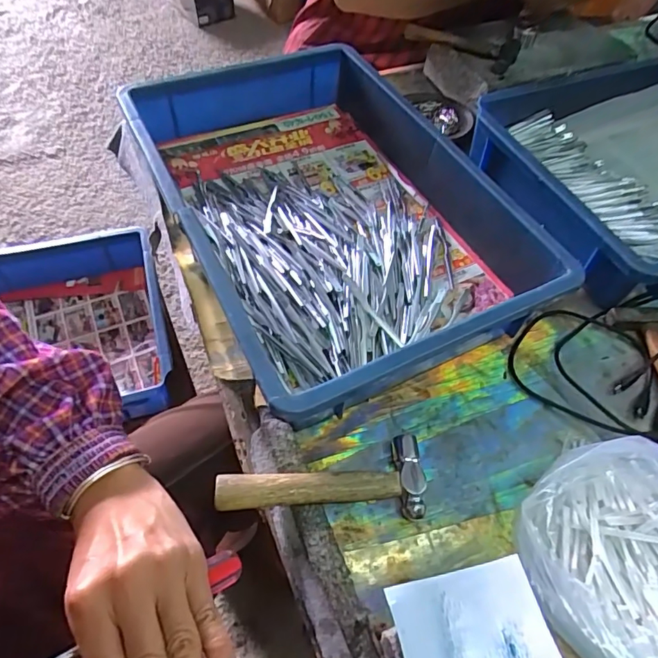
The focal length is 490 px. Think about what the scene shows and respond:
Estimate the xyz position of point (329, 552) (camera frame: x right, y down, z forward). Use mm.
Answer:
(0, 156, 340)

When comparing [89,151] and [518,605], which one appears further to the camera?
[89,151]

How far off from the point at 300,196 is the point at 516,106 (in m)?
0.28

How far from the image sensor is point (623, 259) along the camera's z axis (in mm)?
424

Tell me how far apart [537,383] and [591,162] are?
0.30m

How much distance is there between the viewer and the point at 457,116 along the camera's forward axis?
64.5 cm

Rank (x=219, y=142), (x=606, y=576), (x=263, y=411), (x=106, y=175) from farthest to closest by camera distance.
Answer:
1. (x=106, y=175)
2. (x=219, y=142)
3. (x=263, y=411)
4. (x=606, y=576)

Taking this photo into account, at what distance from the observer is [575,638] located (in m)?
0.29

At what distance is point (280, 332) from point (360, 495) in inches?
5.97

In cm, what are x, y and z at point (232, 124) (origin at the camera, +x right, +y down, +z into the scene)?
(-12.5, -26.4, 62.8)

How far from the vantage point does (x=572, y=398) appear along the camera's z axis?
16.75 inches

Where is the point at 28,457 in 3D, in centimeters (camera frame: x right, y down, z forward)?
(-18.3, 7.8, 29.5)

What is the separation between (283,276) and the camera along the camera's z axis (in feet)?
1.47

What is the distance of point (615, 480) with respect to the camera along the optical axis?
34.4cm

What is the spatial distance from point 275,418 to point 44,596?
20.0cm

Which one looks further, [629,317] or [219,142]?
[219,142]

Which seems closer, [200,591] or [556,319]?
[200,591]

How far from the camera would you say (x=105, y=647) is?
237mm

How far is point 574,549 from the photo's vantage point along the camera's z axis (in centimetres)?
33.0

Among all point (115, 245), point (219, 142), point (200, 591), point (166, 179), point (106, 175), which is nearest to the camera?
point (200, 591)

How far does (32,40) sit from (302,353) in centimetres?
183.0

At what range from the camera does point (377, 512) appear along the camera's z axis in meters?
0.36

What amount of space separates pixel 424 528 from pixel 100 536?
218 mm
